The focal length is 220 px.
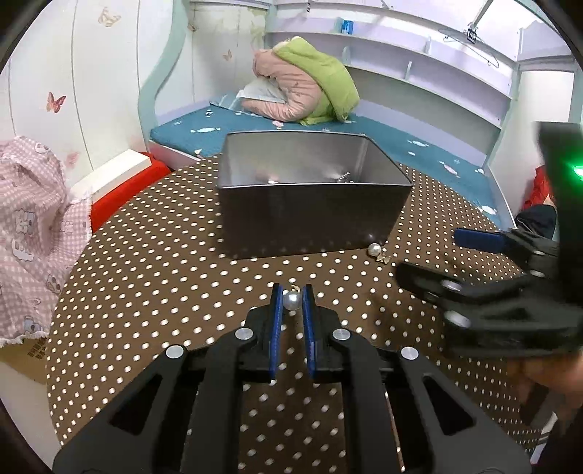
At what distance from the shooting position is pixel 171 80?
998 millimetres

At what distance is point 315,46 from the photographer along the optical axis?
1.249 m

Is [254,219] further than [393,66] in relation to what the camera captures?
No

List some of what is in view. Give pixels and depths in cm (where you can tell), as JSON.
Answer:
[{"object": "pink checked cloth", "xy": [32, 226]}, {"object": "dark metal box", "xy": [310, 218], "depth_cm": 15.8}, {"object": "pearl earring", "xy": [292, 300], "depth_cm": 12.3}, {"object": "polka-dot table", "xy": [163, 274], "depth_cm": 15.8}]

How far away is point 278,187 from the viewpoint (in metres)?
0.133

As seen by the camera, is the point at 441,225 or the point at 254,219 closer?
the point at 254,219

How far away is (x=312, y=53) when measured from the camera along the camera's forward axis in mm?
1017

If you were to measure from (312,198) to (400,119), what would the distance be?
5.346ft

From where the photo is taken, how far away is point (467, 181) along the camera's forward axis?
3.129 feet

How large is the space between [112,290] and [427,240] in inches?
12.05

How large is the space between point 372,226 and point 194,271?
0.148 metres

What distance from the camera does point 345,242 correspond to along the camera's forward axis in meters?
0.185

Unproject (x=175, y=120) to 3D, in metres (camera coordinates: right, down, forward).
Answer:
(-0.746, -0.731, 1.157)

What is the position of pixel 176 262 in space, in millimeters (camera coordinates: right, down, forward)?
(-95, 23, 166)

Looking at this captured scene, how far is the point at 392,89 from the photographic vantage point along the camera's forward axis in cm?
121.7

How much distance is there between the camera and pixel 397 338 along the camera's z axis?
0.136 m

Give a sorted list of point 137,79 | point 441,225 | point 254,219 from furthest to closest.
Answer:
1. point 137,79
2. point 441,225
3. point 254,219

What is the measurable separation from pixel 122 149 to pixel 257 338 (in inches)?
57.40
